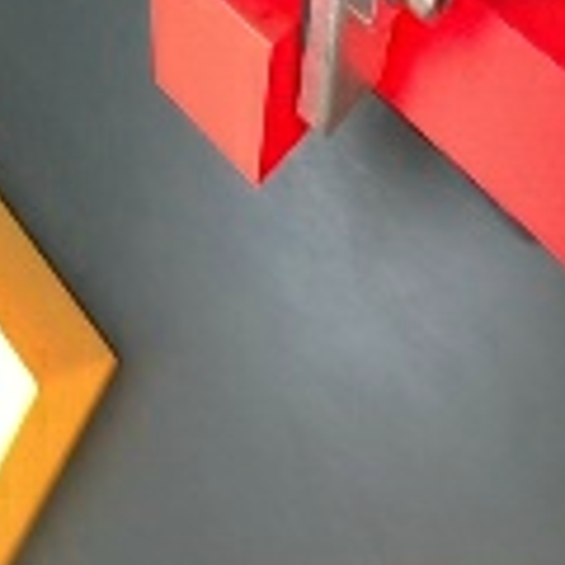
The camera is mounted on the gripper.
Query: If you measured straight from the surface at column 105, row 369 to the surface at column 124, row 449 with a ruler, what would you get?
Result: 0.026 m
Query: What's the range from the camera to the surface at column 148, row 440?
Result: 0.285 m
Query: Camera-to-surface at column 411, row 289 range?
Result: 0.251 m
